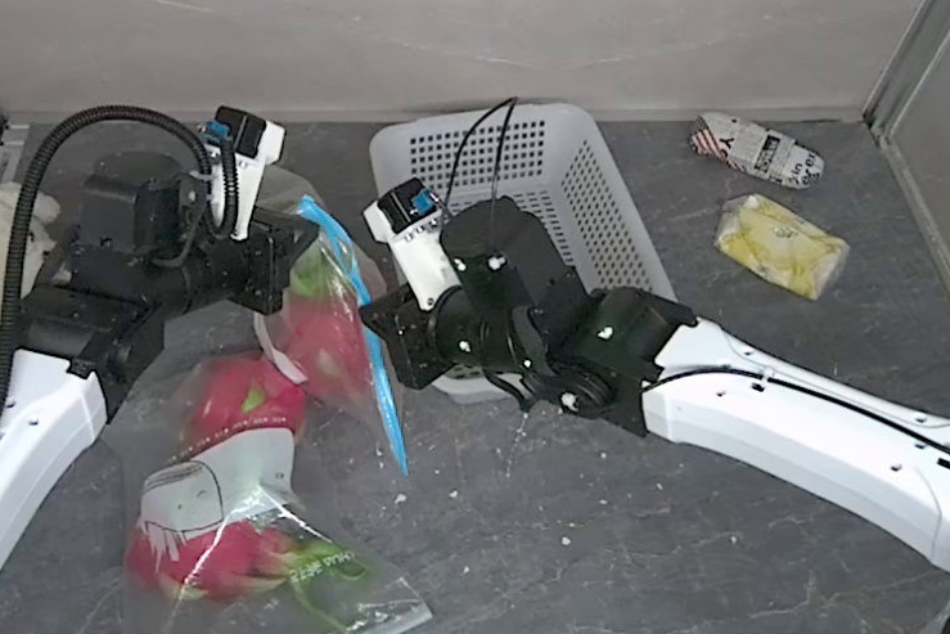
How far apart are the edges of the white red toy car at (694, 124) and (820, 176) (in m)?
0.159
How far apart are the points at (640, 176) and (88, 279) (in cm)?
76.4
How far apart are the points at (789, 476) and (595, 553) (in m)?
0.399
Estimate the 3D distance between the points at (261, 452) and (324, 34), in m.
0.553
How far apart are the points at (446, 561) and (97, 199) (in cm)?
49.9
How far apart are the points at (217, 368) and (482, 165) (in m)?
0.409
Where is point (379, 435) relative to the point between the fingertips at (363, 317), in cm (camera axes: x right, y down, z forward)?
1.4, 10.2, 0.6
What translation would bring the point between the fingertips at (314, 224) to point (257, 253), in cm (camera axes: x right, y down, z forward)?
-3.4, 1.9, -9.9
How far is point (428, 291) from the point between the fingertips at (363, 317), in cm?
11.5
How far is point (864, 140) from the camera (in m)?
1.255
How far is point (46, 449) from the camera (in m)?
0.511
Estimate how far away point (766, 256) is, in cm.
106.0
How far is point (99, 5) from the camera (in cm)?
113.0
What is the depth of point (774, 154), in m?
1.140
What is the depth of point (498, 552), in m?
0.875
